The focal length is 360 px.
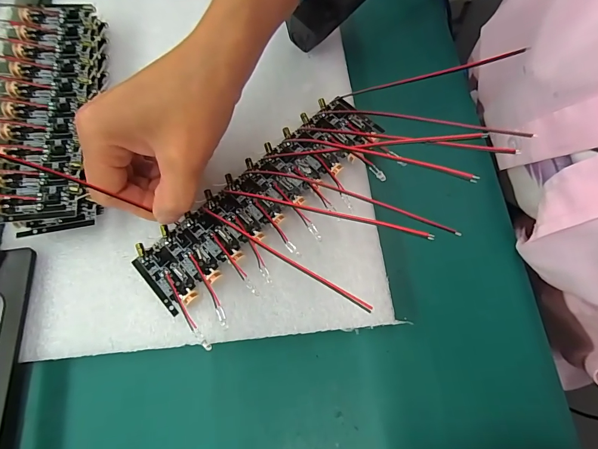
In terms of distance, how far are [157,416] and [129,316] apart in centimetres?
5.3

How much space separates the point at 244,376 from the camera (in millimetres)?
189

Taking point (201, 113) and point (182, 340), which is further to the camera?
point (182, 340)

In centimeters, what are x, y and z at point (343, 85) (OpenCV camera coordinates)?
(3.1, -9.6, 24.8)

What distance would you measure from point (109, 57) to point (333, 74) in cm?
15.9

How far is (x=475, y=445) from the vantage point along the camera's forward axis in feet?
0.565

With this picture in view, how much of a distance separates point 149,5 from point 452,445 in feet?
1.149

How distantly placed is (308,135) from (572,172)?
140mm

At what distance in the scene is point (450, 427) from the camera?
6.97 inches

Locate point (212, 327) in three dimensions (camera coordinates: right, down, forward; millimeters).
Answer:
(-46, 54, 190)

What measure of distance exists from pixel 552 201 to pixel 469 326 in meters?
0.078

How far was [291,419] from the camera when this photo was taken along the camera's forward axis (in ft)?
0.599

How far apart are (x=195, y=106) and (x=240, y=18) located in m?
0.046

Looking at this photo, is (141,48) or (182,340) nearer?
(182,340)

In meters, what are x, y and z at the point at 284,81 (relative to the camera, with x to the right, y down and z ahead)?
(-0.010, -0.100, 0.251)

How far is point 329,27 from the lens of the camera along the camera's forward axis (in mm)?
237

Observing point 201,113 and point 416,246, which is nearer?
point 201,113

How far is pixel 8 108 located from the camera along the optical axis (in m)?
0.214

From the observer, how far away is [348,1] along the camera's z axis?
22.7 centimetres

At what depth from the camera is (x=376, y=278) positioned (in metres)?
0.198

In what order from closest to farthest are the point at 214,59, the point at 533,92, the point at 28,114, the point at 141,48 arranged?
the point at 214,59
the point at 533,92
the point at 28,114
the point at 141,48

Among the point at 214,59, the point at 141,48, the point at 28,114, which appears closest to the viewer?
the point at 214,59

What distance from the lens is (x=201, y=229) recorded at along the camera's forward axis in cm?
20.5
